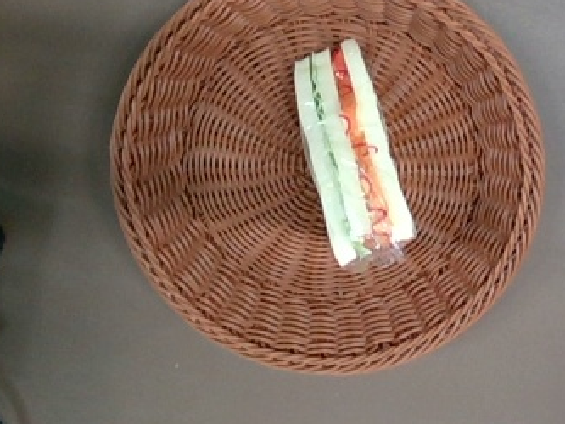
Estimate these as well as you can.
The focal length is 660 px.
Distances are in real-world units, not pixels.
(1) how far between point (362, 184) and point (324, 158)
Solution: ~30mm
(2) Are the camera and point (452, 301) less than 920mm apart?
Solution: yes
(3) Which is further off, point (377, 418) or point (324, 158)?
Solution: point (377, 418)
(4) Checking: how far is point (362, 184) from my camera right now?
Solution: ~391mm
